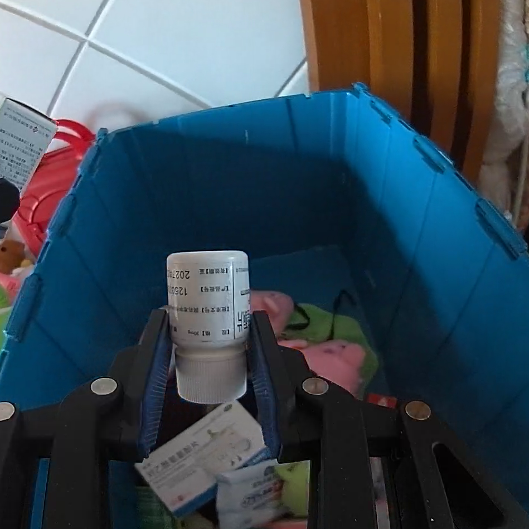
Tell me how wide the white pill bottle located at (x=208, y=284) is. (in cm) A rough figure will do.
about 3 cm
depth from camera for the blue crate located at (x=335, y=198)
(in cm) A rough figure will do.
about 54 cm
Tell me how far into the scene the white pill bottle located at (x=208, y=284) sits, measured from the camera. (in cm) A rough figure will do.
about 11 cm
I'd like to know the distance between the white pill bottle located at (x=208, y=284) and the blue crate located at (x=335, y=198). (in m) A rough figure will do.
about 0.48 m
